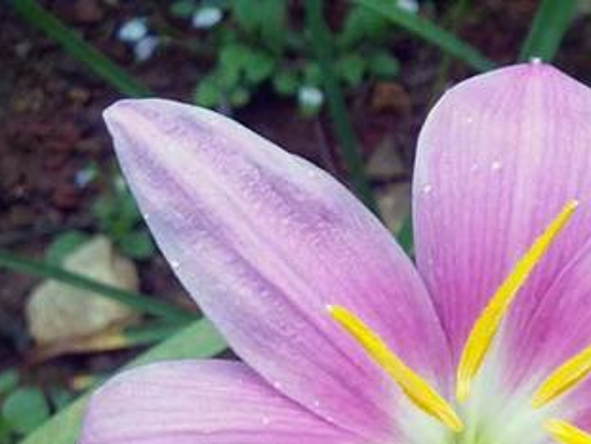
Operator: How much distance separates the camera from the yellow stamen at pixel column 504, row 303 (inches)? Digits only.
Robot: 6.4
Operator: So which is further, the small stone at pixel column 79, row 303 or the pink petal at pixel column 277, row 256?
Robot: small stone
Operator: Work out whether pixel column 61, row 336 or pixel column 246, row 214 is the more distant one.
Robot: pixel column 61, row 336
